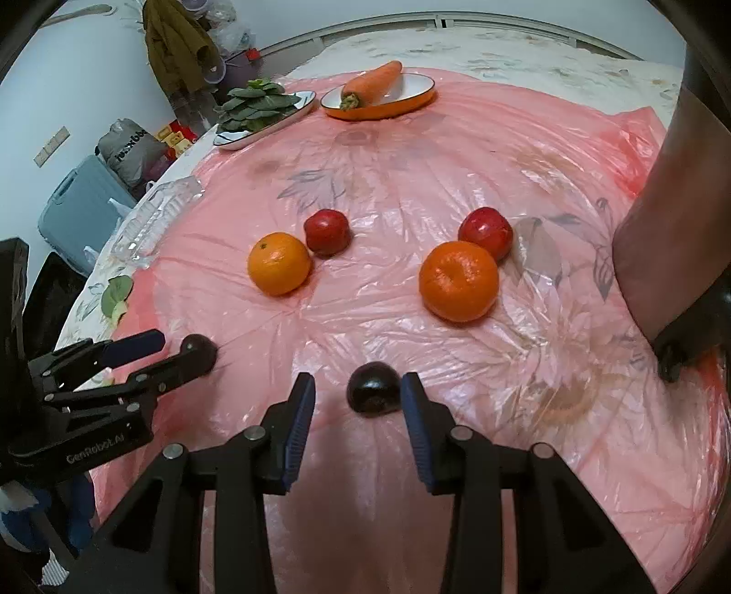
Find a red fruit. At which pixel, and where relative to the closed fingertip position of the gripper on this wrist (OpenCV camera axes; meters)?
[327, 231], offset (-0.022, -0.087, 0.054)

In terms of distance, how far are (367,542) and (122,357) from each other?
0.648ft

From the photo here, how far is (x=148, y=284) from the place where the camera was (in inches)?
9.77

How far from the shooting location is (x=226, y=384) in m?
0.167

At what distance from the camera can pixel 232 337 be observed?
185 mm

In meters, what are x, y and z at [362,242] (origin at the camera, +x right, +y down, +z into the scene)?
(0.003, -0.045, 0.193)

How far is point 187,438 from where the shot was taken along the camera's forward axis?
15.2 cm

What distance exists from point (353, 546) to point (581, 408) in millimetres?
136

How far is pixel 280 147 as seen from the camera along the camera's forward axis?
0.295 m

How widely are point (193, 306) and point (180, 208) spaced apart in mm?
192

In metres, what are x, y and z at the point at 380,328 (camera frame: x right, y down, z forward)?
(0.013, 0.012, 0.163)

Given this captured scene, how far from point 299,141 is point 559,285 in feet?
1.012

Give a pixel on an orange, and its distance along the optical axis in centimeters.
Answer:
[280, 263], 17.5 centimeters

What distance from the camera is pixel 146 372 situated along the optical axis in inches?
4.64

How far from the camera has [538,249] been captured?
155mm

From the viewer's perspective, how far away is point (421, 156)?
22.6 centimetres

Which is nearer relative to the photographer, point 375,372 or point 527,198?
point 375,372

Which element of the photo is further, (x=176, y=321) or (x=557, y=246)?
(x=176, y=321)

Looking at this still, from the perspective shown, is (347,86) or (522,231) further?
(347,86)
